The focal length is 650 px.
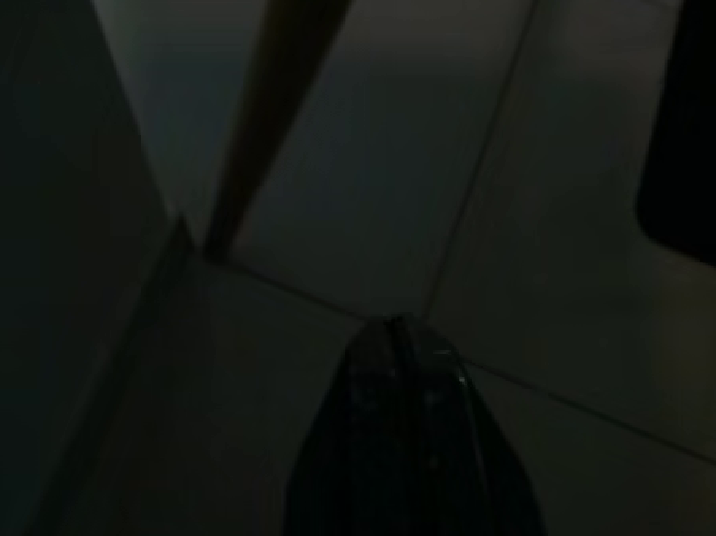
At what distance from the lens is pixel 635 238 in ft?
2.795

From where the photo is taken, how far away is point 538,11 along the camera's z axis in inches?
36.74

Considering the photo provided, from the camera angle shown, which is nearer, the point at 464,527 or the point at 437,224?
the point at 464,527

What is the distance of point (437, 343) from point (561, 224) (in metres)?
0.795

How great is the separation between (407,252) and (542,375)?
223 millimetres

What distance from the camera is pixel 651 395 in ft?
2.632

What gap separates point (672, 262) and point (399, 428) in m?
0.876

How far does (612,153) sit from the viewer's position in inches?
34.71

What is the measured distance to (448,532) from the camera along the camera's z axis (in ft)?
0.220

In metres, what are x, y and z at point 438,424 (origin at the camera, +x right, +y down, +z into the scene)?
(0.010, 0.019, 0.078)

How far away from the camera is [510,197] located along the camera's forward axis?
0.845 metres

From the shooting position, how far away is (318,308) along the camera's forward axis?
77.2 centimetres

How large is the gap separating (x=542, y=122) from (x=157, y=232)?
0.538 m

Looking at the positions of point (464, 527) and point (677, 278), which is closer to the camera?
point (464, 527)

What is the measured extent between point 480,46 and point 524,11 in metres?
0.096

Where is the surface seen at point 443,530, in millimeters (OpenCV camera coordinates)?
(9, 27, 67)

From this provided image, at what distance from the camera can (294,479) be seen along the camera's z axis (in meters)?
0.084

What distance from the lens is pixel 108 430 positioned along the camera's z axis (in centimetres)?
68.2

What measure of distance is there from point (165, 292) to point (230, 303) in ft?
0.248

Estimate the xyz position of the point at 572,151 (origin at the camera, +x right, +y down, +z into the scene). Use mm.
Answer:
(292, -160, 875)
